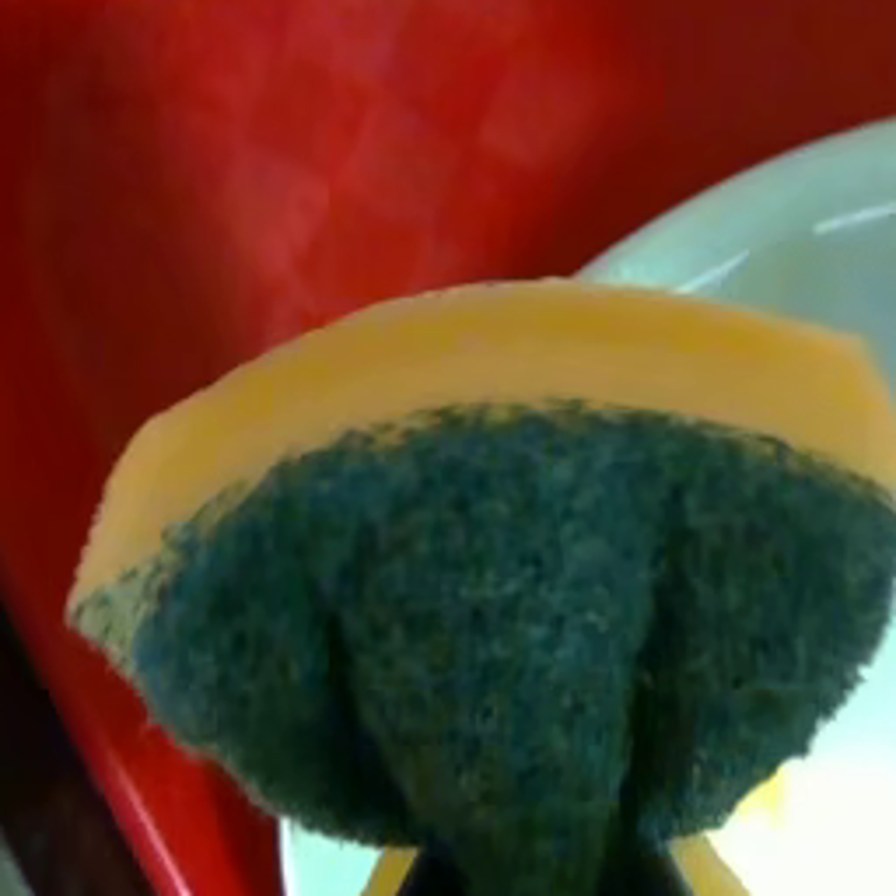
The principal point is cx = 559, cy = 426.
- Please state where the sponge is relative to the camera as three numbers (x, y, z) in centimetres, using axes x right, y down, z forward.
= (-0.4, 0.9, 6.6)
